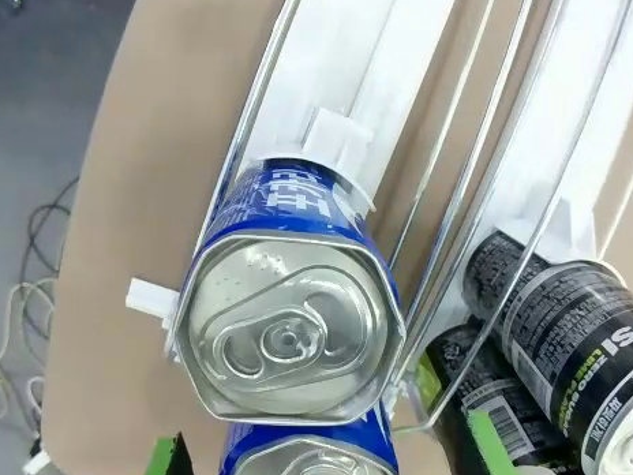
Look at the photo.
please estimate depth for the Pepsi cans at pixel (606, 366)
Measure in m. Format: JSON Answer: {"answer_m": 0.128}
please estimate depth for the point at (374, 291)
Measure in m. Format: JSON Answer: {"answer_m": 0.103}
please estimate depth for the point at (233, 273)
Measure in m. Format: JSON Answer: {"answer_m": 0.100}
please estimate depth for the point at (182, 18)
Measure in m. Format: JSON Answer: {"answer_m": 0.213}
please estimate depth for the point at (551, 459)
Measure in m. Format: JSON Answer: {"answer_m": 0.148}
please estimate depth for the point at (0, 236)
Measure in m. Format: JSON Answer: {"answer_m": 1.162}
